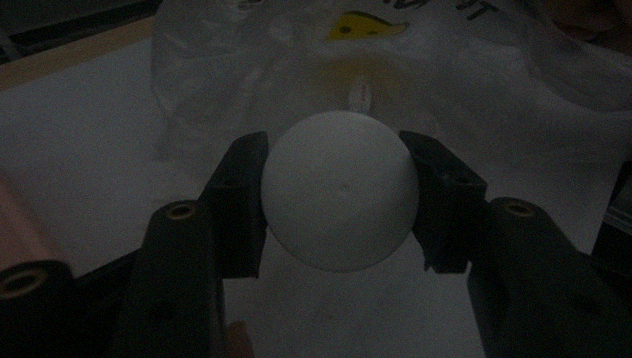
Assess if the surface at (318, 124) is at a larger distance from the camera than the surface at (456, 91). no
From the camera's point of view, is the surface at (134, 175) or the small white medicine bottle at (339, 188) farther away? the surface at (134, 175)
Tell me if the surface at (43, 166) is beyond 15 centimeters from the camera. yes
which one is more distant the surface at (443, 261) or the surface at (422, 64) the surface at (422, 64)
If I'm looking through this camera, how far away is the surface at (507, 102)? 32.9 centimeters
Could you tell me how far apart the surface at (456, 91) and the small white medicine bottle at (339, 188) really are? 31.0 centimeters
